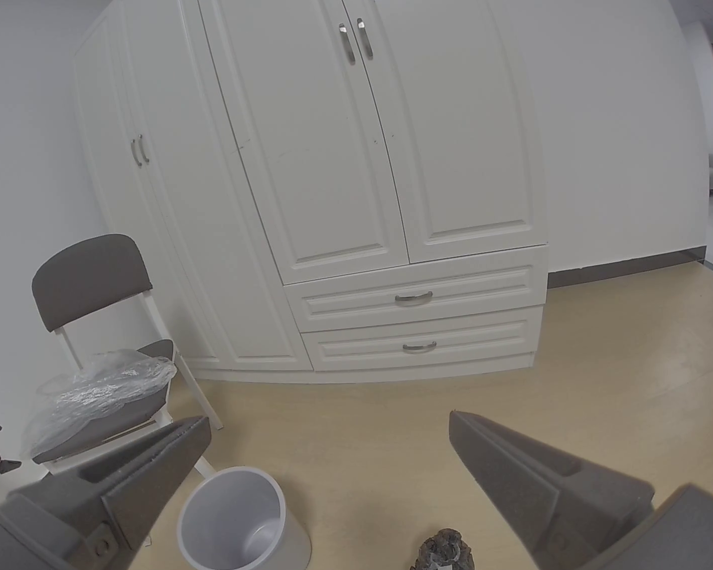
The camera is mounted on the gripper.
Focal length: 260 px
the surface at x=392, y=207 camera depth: 67.0 cm
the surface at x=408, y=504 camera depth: 51.1 cm
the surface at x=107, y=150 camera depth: 67.9 cm
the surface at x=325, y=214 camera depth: 70.2 cm
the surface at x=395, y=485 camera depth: 56.7 cm
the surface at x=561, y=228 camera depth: 111.0 cm
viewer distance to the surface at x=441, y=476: 56.3 cm
